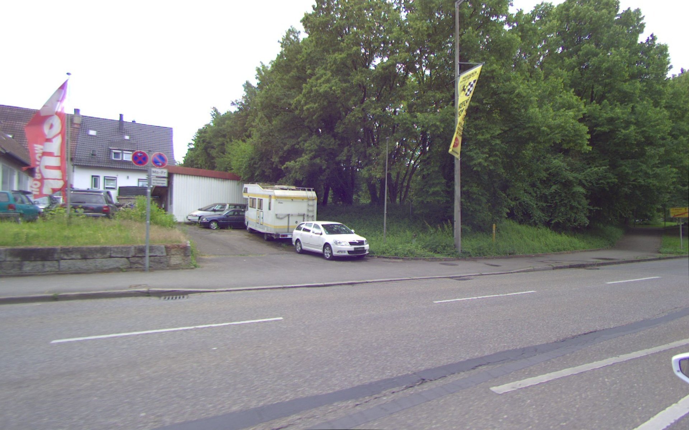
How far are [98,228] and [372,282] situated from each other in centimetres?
872

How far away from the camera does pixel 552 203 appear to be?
23.6m

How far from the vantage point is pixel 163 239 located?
1074 centimetres

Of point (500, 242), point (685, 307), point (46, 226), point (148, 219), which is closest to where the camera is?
point (685, 307)

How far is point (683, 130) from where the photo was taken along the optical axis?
23.8m

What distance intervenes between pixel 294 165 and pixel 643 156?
22.5 metres

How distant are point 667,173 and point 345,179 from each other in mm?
21862

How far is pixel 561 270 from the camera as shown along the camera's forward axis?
11.8m

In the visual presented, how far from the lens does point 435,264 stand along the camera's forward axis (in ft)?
41.3

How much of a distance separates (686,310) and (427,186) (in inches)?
476

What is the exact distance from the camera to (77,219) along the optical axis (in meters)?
12.1

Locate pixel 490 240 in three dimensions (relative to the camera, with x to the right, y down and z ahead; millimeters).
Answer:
(6997, 1086, 17315)

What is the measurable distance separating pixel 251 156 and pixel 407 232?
14.9 meters

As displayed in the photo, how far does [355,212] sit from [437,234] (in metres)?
7.74

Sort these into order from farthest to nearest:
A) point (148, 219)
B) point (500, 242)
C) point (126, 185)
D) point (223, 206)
point (126, 185) → point (223, 206) → point (500, 242) → point (148, 219)

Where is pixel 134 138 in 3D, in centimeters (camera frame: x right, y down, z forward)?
(-2566, -917, 4265)

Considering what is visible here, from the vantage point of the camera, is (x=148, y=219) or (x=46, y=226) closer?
(x=46, y=226)

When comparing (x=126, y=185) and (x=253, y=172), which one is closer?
(x=253, y=172)

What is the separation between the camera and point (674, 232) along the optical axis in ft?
106

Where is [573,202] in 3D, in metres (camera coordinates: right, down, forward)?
(14.67, -0.93, 22.88)

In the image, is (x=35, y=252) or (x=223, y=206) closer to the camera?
(x=35, y=252)

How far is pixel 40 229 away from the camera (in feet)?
33.0

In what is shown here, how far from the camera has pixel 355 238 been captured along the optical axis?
1376 cm
